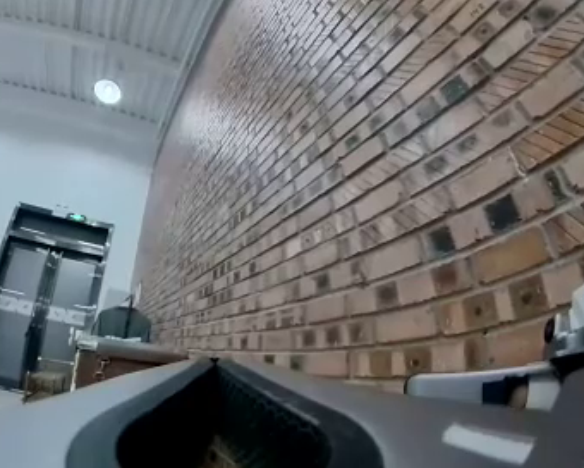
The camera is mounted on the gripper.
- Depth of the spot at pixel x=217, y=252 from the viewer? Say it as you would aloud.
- One thousand one hundred seventy-one millimetres
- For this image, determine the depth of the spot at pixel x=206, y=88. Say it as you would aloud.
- Two thousand three hundred millimetres
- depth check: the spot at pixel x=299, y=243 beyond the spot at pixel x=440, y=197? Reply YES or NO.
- YES
